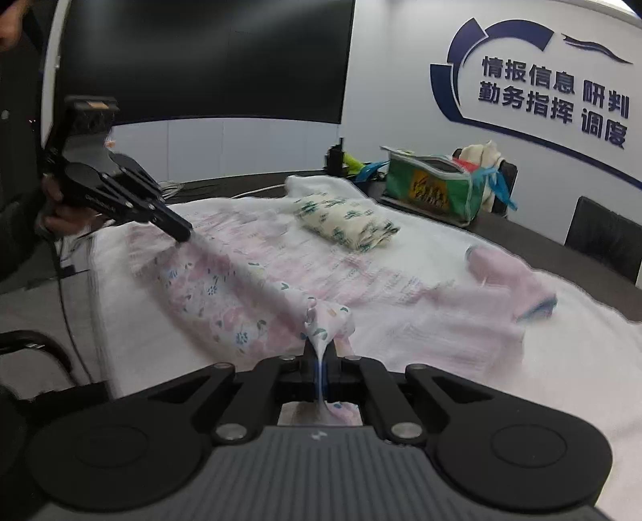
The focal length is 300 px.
Input: The teal-flowered cloth seen at (344, 221) or the green bag seen at (433, 185): which one is nearer the camera?
Output: the teal-flowered cloth
Input: Length of the teal-flowered cloth seen at (344, 221) (centimeters)? Roughly is fine. Don't use digits.
Output: eighteen centimetres
Input: What's the distance to the pink cloth seen at (493, 266) from the camera position (centimeters)? Roughly is fine. Don't use digits.
Output: forty-two centimetres
